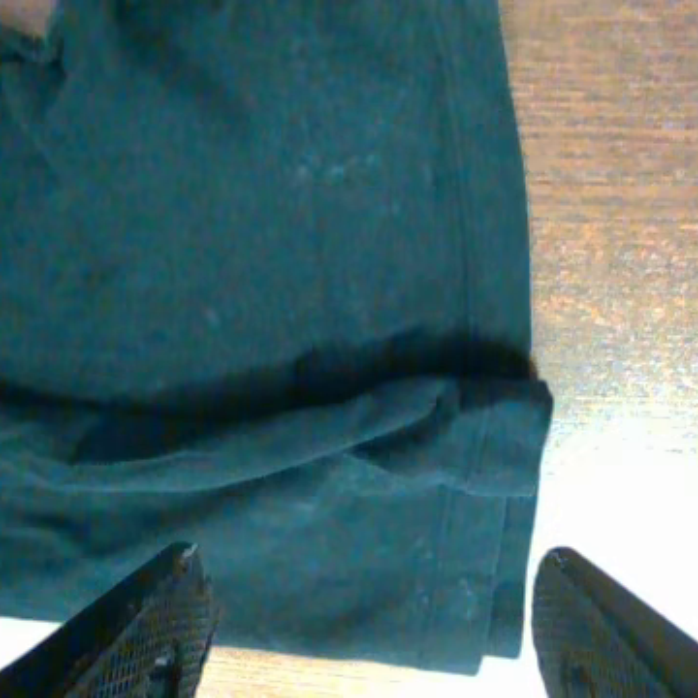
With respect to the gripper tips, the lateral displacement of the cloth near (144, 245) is 9 cm to the left.
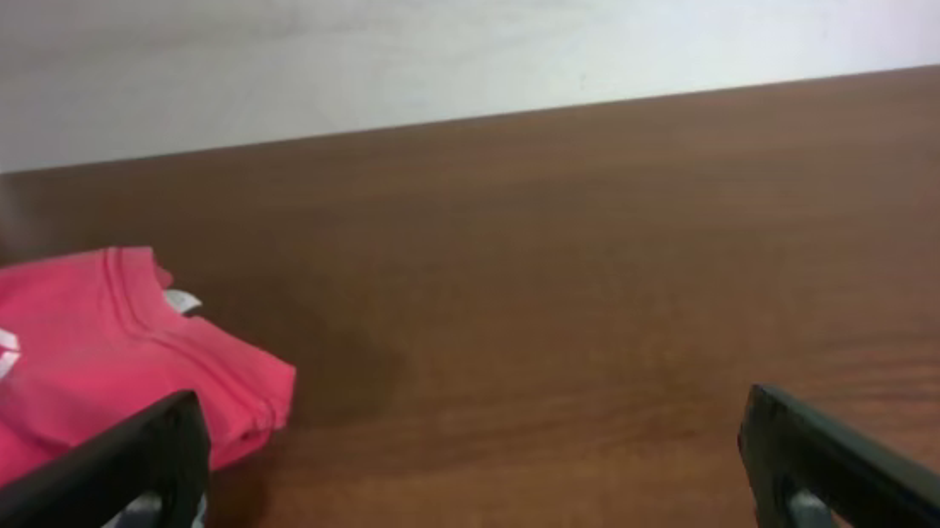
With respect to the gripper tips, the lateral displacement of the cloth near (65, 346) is 20 cm to the left.
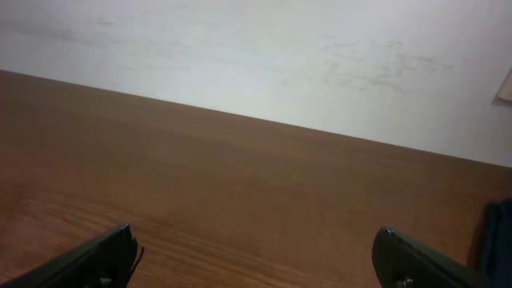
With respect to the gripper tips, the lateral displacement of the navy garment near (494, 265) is 28 cm to the right.
